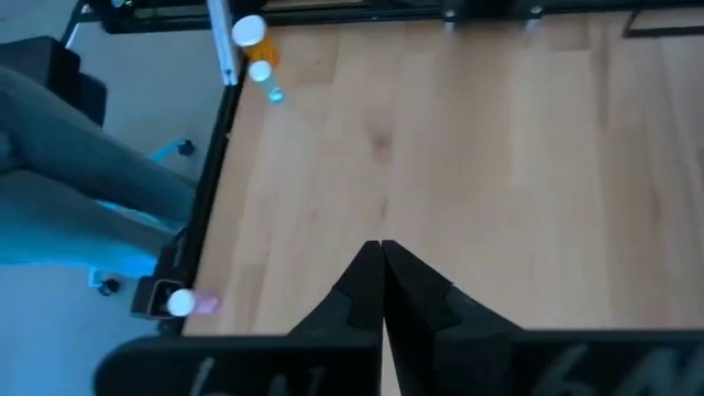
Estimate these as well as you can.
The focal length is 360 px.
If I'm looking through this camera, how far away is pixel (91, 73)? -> 186.1 centimeters.
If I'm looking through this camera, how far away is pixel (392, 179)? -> 44.5 centimeters.
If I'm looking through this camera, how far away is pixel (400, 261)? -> 8.9 centimeters.
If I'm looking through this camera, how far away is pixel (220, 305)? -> 44.0 centimeters.
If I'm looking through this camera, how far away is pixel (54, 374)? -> 137.2 centimeters.
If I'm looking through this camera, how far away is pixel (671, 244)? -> 35.9 centimeters.
